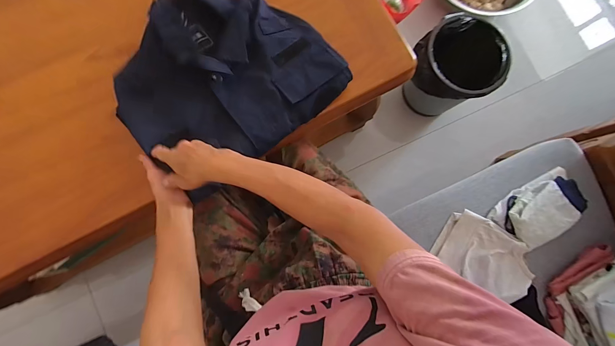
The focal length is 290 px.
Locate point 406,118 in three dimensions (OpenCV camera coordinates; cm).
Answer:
(37.7, -20.8, 111.9)

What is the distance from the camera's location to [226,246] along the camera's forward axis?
1.795ft

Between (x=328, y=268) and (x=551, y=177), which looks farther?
(x=551, y=177)

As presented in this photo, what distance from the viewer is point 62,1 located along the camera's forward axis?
1.790ft

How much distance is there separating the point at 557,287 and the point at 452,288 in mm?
513

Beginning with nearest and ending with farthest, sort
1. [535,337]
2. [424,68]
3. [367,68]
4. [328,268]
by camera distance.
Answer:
[535,337] → [328,268] → [367,68] → [424,68]

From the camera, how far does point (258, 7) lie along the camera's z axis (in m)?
0.548

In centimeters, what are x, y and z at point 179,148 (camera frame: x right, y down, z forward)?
(-18.2, -3.5, 42.0)

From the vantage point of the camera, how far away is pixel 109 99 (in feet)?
1.836

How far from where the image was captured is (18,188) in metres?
0.526

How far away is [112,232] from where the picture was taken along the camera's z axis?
0.853 m

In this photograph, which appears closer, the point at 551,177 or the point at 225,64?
the point at 225,64

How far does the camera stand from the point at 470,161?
1.177 meters

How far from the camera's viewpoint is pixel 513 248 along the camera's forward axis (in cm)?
53.0

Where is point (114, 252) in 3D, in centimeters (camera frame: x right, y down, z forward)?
(-59.5, 24.4, 90.7)

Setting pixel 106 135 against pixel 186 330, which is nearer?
pixel 186 330

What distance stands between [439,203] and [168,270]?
0.500 m

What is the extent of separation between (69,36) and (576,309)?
1061 millimetres

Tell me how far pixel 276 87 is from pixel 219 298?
1.225ft

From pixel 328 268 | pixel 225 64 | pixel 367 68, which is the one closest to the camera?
pixel 328 268

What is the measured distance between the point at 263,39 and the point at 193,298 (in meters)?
0.439

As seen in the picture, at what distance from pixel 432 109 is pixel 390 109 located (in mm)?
172

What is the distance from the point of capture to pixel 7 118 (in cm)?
54.1
